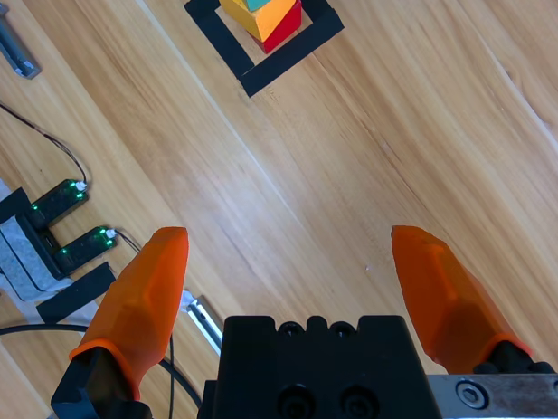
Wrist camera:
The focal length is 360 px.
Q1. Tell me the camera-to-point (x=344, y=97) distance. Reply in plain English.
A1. I'd estimate 12.4 in.

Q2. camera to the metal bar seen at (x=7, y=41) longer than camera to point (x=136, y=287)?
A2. Yes

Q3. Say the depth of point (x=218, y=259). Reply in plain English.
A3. The depth is 12.9 in.

